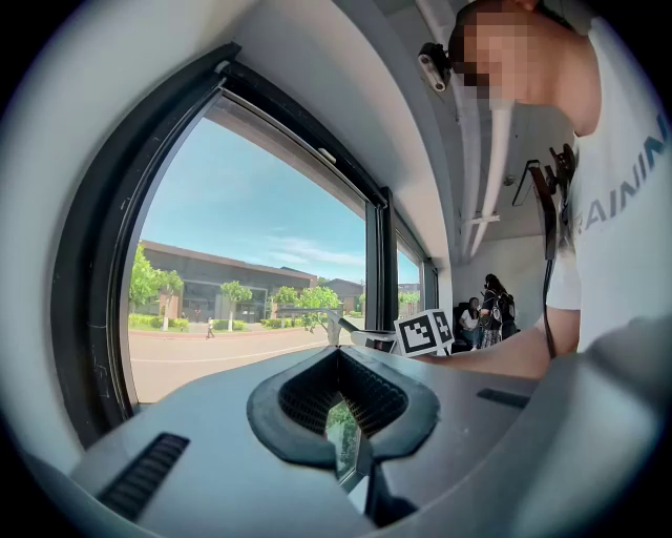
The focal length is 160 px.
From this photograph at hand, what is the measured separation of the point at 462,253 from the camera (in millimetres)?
2464

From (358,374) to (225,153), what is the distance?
506 millimetres

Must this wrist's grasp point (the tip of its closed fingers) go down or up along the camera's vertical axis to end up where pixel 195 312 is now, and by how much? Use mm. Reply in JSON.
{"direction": "down", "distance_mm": 39}

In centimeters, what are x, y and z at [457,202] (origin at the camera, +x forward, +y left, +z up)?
(123.7, -114.1, 62.2)

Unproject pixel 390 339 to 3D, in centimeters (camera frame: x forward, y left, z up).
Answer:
(26.4, -9.5, -13.1)

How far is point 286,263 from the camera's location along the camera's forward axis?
443 millimetres

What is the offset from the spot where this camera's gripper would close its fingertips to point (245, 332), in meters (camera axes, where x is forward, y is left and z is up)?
(0.224, 0.228, -0.103)

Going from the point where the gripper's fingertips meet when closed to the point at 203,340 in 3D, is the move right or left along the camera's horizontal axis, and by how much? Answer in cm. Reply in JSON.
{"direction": "left", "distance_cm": 29.0}

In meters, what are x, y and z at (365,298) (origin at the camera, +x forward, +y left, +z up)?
(0.739, -0.137, -0.150)

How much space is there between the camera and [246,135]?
0.340 metres

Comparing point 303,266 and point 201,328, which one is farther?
point 303,266

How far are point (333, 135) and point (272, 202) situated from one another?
407 millimetres

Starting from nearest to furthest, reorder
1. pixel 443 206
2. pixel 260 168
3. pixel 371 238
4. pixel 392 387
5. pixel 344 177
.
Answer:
pixel 392 387 → pixel 260 168 → pixel 344 177 → pixel 371 238 → pixel 443 206

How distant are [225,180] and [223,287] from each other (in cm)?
25.6

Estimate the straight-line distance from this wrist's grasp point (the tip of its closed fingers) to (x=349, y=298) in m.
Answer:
0.550

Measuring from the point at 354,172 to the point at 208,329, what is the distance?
2.209 ft

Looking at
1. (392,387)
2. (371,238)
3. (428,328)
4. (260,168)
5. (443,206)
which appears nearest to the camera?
(392,387)

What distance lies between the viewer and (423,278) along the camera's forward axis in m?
2.013

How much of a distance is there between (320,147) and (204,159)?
343 mm

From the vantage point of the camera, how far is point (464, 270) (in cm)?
304.1

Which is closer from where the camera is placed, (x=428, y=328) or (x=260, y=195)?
(x=428, y=328)

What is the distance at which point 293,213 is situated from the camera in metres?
0.469

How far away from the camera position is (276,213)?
423 mm

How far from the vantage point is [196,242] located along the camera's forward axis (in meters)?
0.265

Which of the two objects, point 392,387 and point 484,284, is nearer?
point 392,387

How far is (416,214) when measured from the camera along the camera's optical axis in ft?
3.550

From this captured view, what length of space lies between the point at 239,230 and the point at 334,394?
382 mm
